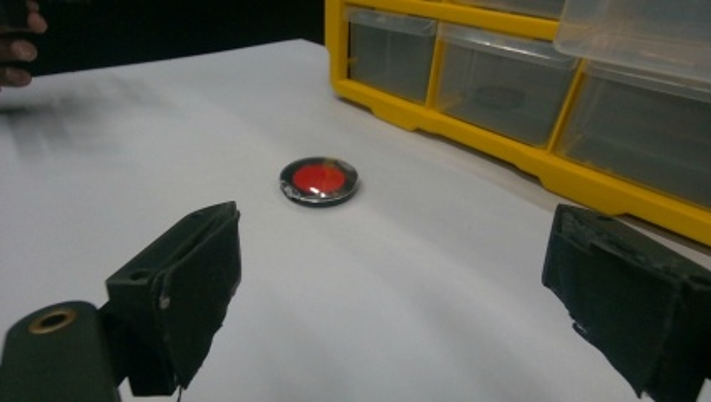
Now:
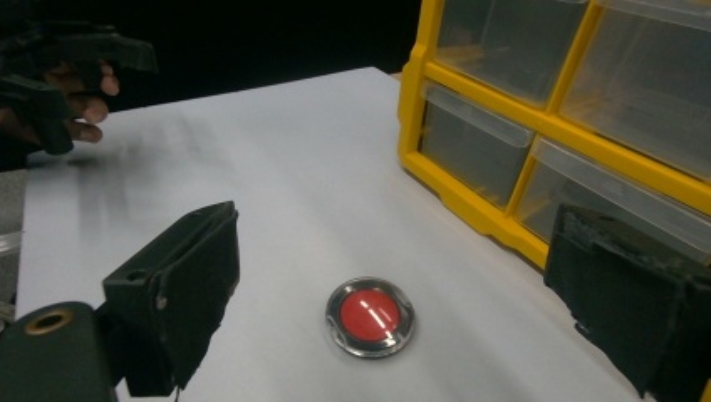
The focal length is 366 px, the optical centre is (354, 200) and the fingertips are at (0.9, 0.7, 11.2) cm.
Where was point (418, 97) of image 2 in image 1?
[342, 23]
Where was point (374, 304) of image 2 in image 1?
[323, 170]
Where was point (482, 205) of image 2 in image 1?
[407, 105]
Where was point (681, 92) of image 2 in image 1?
out of view
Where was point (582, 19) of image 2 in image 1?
out of view
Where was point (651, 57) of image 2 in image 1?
out of view
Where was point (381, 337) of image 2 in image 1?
[330, 190]
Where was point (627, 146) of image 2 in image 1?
[504, 10]
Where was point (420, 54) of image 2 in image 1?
out of view
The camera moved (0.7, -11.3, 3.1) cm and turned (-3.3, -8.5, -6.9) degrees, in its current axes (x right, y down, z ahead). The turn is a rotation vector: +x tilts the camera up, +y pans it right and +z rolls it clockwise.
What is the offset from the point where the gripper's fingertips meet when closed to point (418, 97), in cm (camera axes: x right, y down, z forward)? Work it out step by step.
Same point in image 1: (342, 23)
Lens distortion: small
Corrected for the turn = (342, 23) rotated by (3.3, 8.5, 6.9) degrees = (420, -3)
Disparity in y = -3 - 97 = -100 px
Pixels from centre = -3 - 200 = -203 px
Depth = (focal length * move down - pixels from centre * move ahead) / disparity = (366 * (-11.3) - (-203) * 3.1) / (-100) = (-4135.8 - (-629.3)) / (-100) = -3506.5 / (-100) = 35.1 cm
Right of the camera = (x - centre x) * depth / focal length = (418 - 354) * 35.1 / 366 = 6.1 cm
Down from the camera = (y - centre y) * depth / focal length = (97 - 200) * 35.1 / 366 = -9.9 cm
Offset = (right, down, depth) - fingertips = (6.1, -9.9, 35.1) - (0.9, 0.7, 11.2) = (5.2, -10.6, 23.9) cm
Between the fingers? no
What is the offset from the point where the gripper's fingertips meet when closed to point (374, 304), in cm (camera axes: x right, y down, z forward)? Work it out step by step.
Same point in image 1: (323, 170)
Lens distortion: small
Corrected for the turn = (323, 170) rotated by (3.3, 8.5, 6.9) degrees = (382, 148)
Disparity in y = 148 - 304 = -156 px
Pixels from centre = 148 - 200 = -52 px
Depth = (focal length * move down - pixels from centre * move ahead) / disparity = (366 * (-11.3) - (-52) * 3.1) / (-156) = (-4135.8 - (-161.2)) / (-156) = -3974.6 / (-156) = 25.5 cm
Right of the camera = (x - centre x) * depth / focal length = (374 - 354) * 25.5 / 366 = 1.4 cm
Down from the camera = (y - centre y) * depth / focal length = (304 - 200) * 25.5 / 366 = 7.2 cm
Offset = (right, down, depth) - fingertips = (1.4, 7.2, 25.5) - (0.9, 0.7, 11.2) = (0.5, 6.5, 14.3) cm
Between the fingers? no
